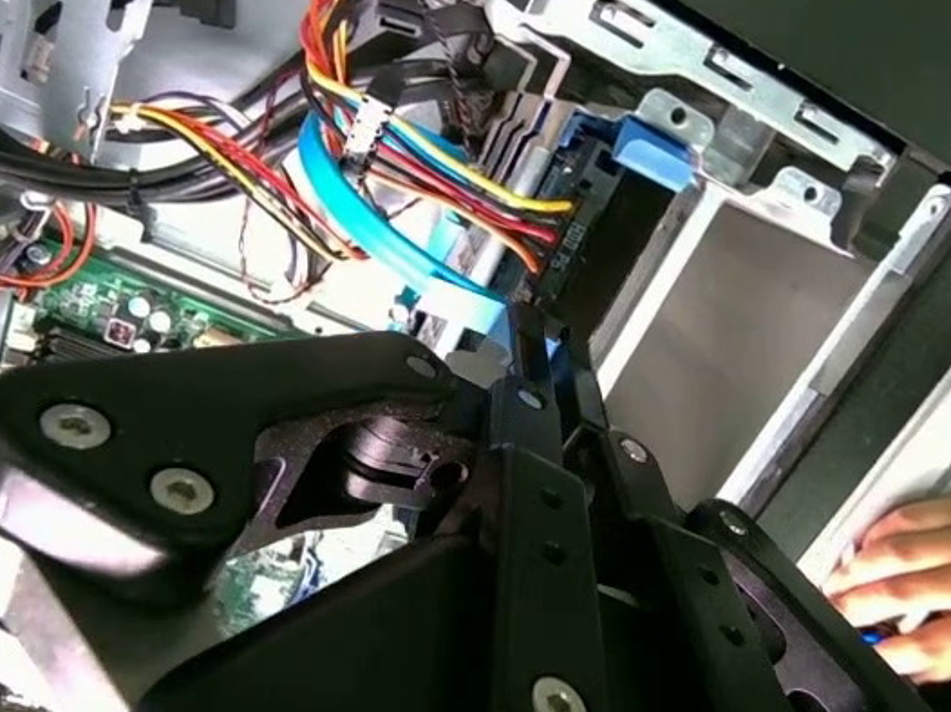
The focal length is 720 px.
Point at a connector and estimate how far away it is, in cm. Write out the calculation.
Pixel: (210, 4)
Endpoints: (179, 6), (235, 6)
Apparent size = 235 - 179 = 56 px
Real size ~ 2.0 cm
Depth = focal length * real size / apparent size = 720 * 2.0 / 56 = 25.7 cm
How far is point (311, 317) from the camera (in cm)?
31.3
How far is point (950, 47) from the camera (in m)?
0.13
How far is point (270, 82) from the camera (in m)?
0.28
